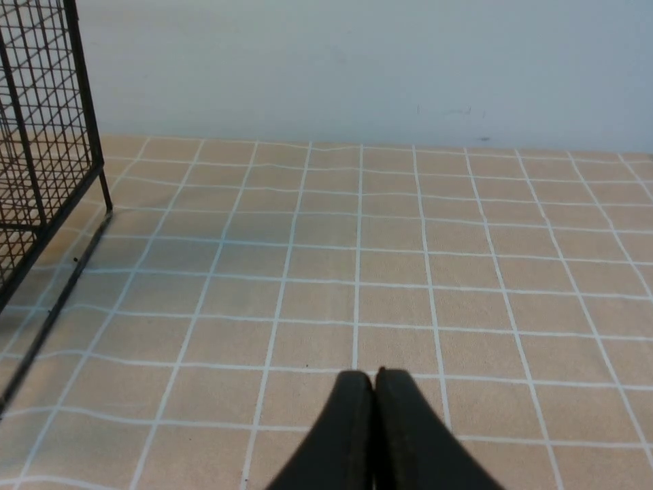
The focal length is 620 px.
Question: Tell me which of the spot at (187, 414) and the spot at (235, 320) is more distant from the lens.
Answer: the spot at (235, 320)

Question: What's the camera's distance to the spot at (266, 378)? No need to be exact.
Answer: 33 cm

Question: Next: depth of the spot at (375, 246) minus depth of the spot at (155, 407). No need to be exact.
Answer: 12 cm

Question: quick q: the spot at (149, 376) under 14 cm from the cam?
Answer: no

Question: Work out how far the spot at (105, 382) is from the camera's viewpoint. No need to be exact.
Answer: 33 cm

Question: Based on this photo, what's the distance between the spot at (155, 407) and the spot at (375, 246)? No need to be exact.
Answer: 19 cm

